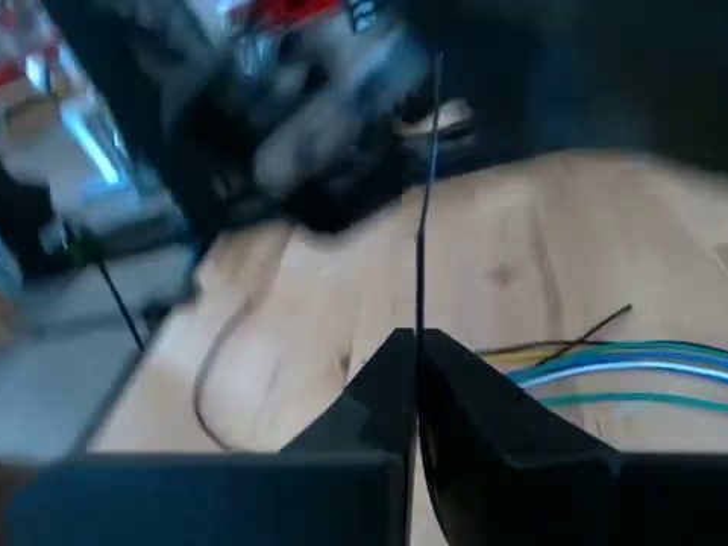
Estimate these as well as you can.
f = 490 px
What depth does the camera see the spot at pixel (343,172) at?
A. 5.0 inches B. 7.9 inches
A
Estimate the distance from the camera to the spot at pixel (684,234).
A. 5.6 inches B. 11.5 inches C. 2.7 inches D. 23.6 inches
B
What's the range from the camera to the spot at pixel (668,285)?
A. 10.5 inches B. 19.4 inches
A
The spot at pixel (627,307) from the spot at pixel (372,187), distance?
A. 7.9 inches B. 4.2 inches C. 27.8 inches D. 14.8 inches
A
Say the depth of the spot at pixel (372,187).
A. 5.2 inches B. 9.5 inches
A
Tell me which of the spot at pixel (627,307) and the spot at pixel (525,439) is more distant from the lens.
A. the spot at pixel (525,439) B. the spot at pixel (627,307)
B
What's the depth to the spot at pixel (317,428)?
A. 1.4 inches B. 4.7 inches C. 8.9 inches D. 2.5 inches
D
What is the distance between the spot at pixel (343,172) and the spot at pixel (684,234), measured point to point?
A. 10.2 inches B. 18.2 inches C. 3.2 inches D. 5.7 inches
A
